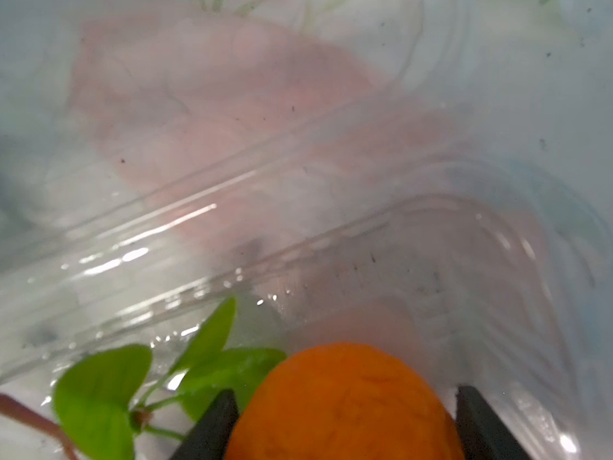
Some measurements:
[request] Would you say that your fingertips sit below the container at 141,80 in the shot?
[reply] yes
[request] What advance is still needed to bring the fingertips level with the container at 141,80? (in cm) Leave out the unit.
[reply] 6.6
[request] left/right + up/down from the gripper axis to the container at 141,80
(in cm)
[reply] left by 6.8 and up by 6.3
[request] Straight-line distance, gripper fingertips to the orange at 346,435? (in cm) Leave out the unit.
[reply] 2.4
